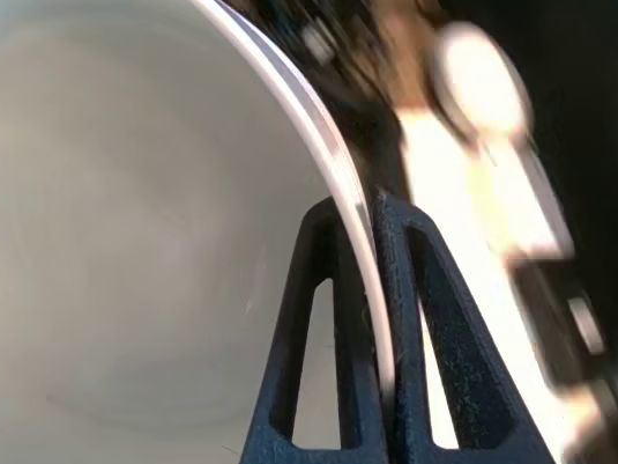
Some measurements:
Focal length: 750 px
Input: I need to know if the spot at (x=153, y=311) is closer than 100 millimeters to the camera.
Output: No
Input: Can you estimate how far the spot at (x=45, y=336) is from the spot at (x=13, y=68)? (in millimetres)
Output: About 64 millimeters
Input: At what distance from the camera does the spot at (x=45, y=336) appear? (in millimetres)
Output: About 177 millimeters
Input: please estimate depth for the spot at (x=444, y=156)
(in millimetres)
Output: About 581 millimeters
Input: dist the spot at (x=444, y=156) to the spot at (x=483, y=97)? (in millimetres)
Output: About 66 millimeters
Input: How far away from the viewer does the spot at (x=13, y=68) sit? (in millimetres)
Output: About 149 millimeters
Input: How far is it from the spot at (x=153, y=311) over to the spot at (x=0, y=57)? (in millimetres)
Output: About 63 millimeters
